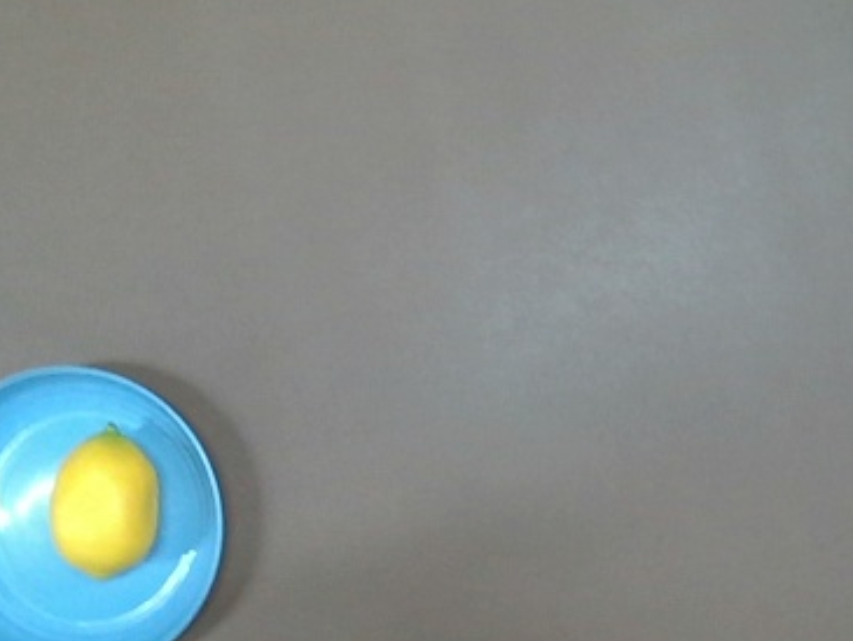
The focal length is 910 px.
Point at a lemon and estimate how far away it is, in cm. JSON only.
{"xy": [103, 499], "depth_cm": 53.0}
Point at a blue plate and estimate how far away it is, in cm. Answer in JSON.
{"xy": [52, 621], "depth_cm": 58.4}
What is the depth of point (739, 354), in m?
0.576
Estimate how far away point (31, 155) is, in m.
0.591
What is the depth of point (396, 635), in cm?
58.7
